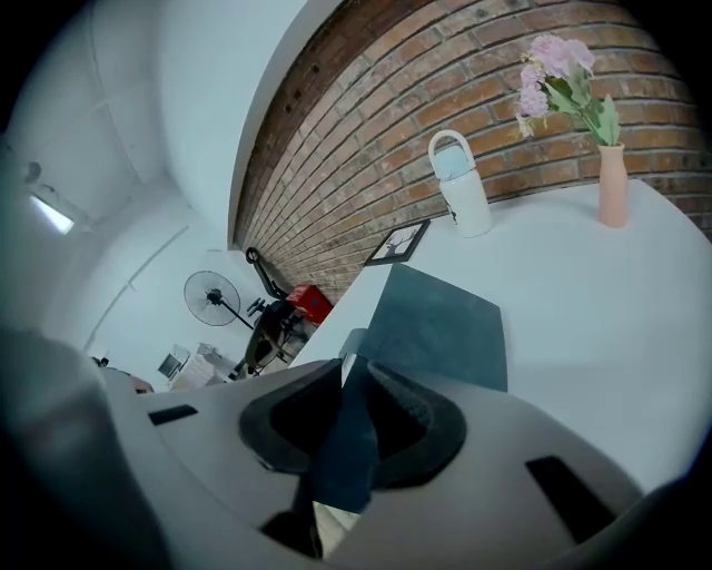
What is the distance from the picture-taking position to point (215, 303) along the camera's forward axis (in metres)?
1.846

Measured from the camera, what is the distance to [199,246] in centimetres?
196.4

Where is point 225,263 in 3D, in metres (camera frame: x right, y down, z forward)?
(-1.999, -0.218, 2.195)

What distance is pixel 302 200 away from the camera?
0.808 metres

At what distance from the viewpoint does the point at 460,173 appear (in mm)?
257

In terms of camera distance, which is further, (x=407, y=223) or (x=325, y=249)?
(x=325, y=249)

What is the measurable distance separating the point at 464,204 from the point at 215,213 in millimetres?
1957

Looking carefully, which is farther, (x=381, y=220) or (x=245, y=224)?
(x=245, y=224)

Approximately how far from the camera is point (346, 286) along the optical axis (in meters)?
1.193

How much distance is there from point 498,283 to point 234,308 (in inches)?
104.72

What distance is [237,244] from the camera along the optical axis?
2137 mm

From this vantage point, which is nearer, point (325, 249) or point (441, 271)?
point (441, 271)

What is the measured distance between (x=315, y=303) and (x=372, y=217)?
3.503ft

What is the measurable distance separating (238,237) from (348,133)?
6.763ft

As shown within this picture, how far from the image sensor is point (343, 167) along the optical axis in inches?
21.96

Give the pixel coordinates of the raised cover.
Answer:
[439,328]

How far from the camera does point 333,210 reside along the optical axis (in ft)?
2.445

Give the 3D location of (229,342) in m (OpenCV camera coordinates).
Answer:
(-1.903, 0.979, 2.099)
